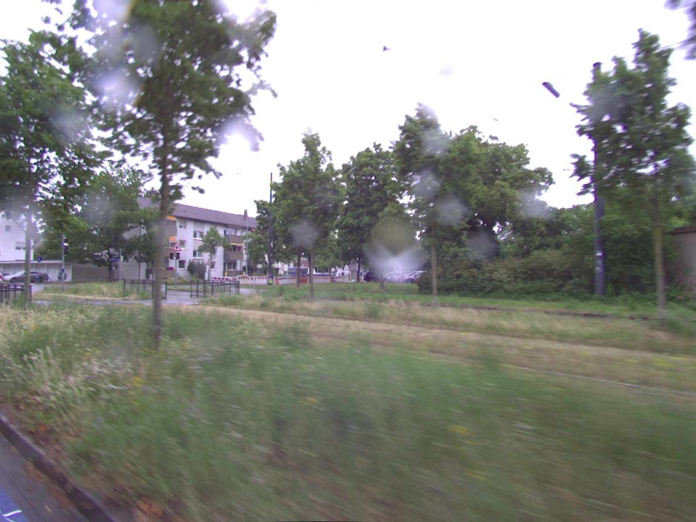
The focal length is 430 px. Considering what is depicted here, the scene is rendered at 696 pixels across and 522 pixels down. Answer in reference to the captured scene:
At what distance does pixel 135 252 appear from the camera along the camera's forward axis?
5058 centimetres

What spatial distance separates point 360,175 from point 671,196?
770 inches

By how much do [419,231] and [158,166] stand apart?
21423mm

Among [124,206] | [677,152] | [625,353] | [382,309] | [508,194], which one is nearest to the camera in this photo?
[625,353]

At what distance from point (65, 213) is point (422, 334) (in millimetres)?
9695

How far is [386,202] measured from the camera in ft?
103

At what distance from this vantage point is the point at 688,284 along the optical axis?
19940mm

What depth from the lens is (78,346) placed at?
11.2m

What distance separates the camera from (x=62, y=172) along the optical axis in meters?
11.6

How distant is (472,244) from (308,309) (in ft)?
51.5

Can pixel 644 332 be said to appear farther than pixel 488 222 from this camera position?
No

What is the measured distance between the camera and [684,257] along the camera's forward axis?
20.1 meters

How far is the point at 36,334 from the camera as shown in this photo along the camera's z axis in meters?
7.19

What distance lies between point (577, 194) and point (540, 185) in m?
16.2

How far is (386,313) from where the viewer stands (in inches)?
543

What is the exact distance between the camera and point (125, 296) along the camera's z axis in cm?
2321

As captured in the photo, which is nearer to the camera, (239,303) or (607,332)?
(607,332)

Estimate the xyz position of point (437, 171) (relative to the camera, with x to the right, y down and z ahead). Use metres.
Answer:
(2.87, -2.83, 14.24)

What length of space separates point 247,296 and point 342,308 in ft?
22.4

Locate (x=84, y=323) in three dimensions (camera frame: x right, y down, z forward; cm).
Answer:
(-482, 112, 766)

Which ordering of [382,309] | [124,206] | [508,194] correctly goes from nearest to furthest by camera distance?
1. [382,309]
2. [508,194]
3. [124,206]

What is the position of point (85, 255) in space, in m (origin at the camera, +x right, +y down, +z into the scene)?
(-29.71, -0.61, 47.32)

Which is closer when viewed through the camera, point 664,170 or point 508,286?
point 664,170
